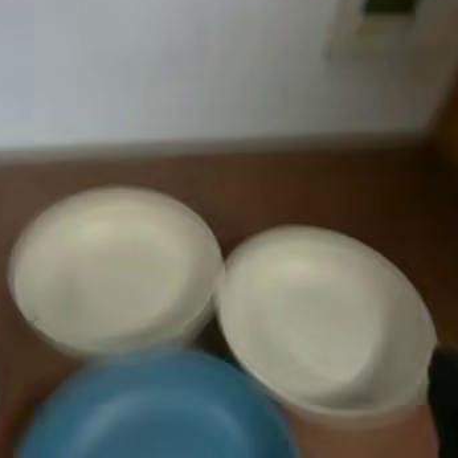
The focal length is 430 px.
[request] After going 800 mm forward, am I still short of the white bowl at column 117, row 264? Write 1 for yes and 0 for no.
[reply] 0
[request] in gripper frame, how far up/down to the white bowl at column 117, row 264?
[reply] down by 179 mm
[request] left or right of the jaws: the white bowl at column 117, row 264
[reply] left
